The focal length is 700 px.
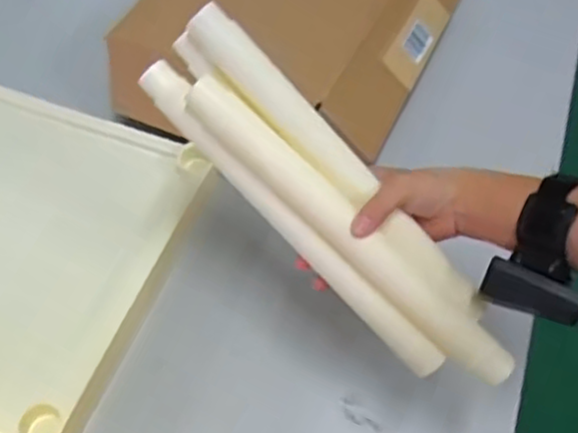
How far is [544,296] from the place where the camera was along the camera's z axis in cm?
49.7

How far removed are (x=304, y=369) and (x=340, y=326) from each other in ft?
0.171

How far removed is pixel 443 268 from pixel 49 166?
43.7 cm

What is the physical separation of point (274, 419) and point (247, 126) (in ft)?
0.899

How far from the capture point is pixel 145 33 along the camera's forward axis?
0.746 m

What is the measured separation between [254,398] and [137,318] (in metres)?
0.129

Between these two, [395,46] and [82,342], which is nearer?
[82,342]

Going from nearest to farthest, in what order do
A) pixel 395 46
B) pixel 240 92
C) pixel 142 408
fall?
pixel 240 92 → pixel 142 408 → pixel 395 46

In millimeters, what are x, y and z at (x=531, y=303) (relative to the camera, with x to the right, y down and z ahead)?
(175, 63, 505)

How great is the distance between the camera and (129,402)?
23.75 inches

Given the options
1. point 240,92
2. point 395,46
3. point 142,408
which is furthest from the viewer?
point 395,46

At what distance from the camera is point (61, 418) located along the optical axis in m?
0.580

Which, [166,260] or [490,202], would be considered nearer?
[490,202]

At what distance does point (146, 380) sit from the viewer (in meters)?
0.617

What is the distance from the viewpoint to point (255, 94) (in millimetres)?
499

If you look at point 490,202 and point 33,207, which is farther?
point 33,207

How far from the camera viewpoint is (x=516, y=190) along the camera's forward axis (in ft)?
1.675

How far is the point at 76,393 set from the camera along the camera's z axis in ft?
1.948

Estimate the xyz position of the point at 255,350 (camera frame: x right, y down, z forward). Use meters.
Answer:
(-0.031, 0.124, 0.644)

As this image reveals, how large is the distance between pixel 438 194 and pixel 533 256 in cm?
8.1

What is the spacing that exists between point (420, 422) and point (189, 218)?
0.282m

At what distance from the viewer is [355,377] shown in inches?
25.12

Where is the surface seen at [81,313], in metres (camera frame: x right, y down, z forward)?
(-0.194, 0.091, 0.650)
